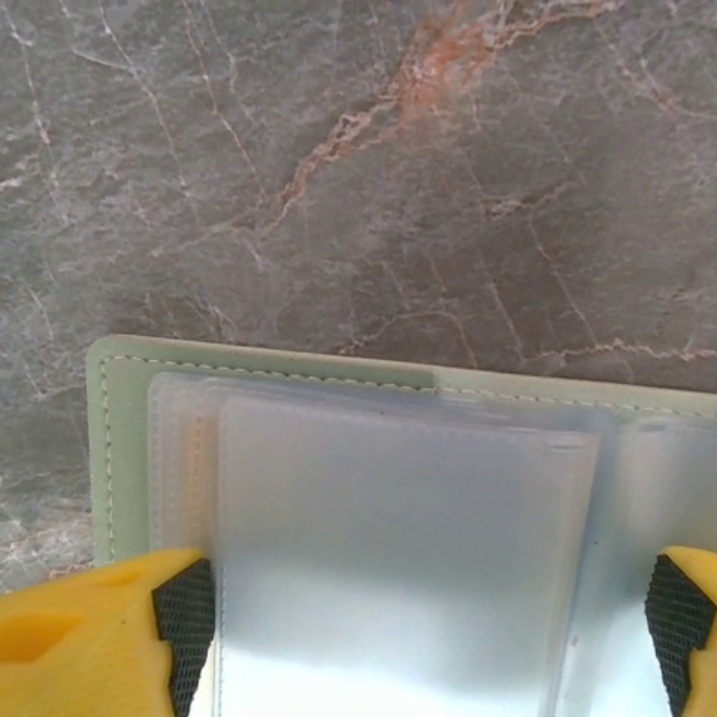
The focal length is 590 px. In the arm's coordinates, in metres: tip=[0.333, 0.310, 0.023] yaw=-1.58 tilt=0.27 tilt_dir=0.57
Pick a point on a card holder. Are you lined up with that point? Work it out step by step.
Card holder: pixel (393, 493)
Going straight down, the gripper lands at: (431, 573)
Offset right in the picture: about -0.004 m
Offset up in the picture: about 0.016 m
Picture right, in the arm's axes = (cos(yaw), sin(yaw)) = (cos(-1.58), sin(-1.58)) = (-0.009, -1.000)
Picture up, in the arm's axes = (-sin(yaw), cos(yaw)) = (1.000, -0.009)
Move = offset right * picture right + offset up * picture up = -0.004 * (-0.009, -1.000) + 0.016 * (1.000, -0.009) = (0.016, 0.004) m
New position = tip + move = (0.333, 0.310) + (0.016, 0.004) = (0.349, 0.314) m
Length of the move = sqrt(0.016^2 + 0.004^2) = 0.016 m
Lined up (within 0.02 m)? 0.016 < 0.02, so yes
